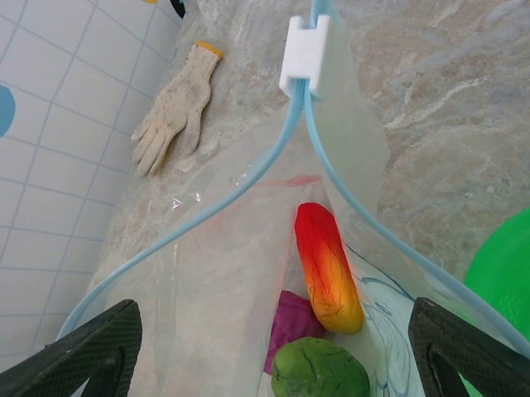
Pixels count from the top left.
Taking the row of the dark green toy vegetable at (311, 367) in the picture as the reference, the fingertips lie above it.
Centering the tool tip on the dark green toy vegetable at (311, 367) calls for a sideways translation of 2.6 cm right.
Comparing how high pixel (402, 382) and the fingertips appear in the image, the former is lower.
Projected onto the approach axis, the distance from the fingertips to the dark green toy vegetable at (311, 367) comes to 7.1 cm.
